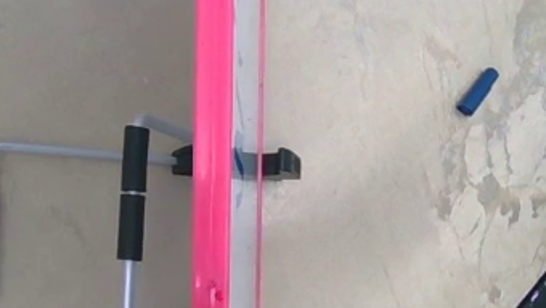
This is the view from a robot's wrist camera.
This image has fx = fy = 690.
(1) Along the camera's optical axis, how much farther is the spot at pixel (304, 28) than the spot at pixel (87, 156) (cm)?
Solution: Approximately 7.9 cm
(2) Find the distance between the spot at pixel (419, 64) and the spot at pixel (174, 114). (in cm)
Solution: Approximately 18.5 cm
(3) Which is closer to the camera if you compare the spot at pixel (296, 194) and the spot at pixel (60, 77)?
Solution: The spot at pixel (60, 77)
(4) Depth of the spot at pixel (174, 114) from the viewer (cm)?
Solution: Approximately 38.6 cm
